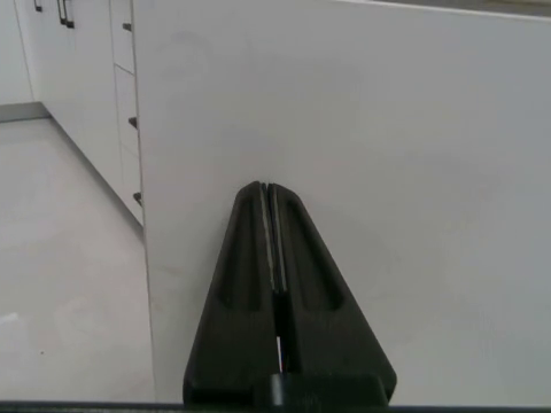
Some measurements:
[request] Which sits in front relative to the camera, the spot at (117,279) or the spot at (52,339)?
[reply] spot at (52,339)
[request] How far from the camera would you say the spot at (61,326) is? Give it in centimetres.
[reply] 91.1
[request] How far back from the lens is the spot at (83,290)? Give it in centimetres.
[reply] 102.4
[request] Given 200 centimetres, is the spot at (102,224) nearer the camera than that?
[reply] Yes.
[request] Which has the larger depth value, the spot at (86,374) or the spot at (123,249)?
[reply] spot at (123,249)
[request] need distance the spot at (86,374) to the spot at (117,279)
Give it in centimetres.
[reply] 32.2
